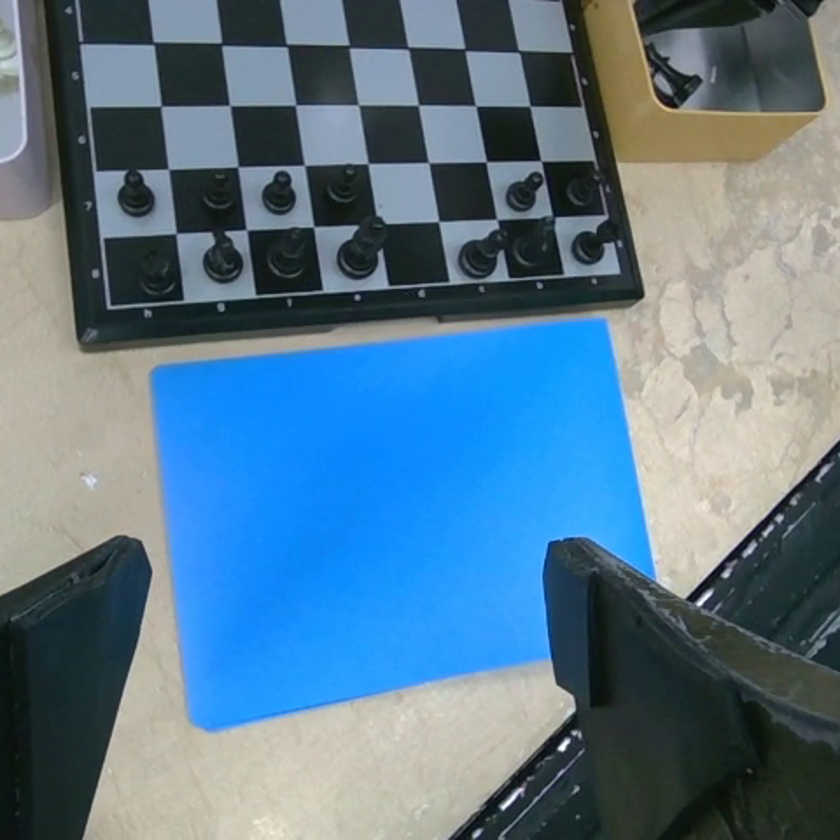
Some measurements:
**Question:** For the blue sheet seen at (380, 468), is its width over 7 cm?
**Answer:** yep

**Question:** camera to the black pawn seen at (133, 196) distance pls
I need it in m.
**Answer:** 0.330 m

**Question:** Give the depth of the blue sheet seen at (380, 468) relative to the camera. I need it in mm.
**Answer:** 352 mm

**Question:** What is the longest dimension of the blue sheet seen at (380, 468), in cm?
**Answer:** 22.4 cm

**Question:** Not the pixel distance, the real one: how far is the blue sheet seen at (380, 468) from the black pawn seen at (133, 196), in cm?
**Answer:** 16.3 cm

